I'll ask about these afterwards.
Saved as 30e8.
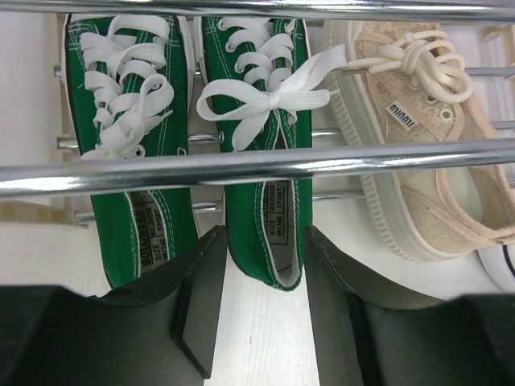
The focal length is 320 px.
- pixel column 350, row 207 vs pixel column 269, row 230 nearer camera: pixel column 269, row 230
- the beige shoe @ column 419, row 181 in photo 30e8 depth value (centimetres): 21.7
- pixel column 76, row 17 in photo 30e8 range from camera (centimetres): 21.1
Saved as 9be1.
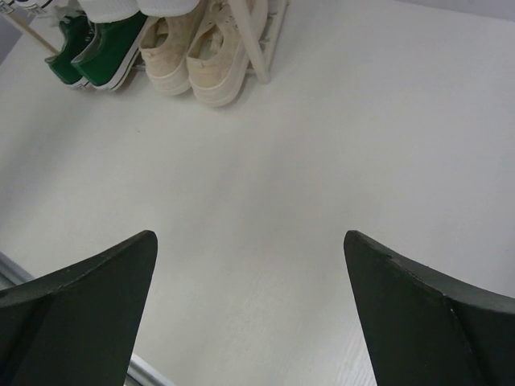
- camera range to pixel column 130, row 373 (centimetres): 45.4
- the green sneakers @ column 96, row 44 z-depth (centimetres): 54.9
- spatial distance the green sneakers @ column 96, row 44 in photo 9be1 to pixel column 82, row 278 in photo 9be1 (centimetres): 59.1
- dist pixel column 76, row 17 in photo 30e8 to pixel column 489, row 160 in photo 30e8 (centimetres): 25.4
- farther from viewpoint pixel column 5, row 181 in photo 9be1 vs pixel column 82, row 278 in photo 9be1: pixel column 5, row 181 in photo 9be1
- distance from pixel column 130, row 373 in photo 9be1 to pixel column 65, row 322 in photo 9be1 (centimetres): 46.0
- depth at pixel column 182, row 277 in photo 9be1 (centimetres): 47.8
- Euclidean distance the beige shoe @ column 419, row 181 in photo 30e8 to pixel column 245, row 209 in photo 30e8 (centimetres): 12.2
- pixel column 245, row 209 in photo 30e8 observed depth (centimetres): 20.4
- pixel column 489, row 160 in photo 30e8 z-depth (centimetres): 11.5
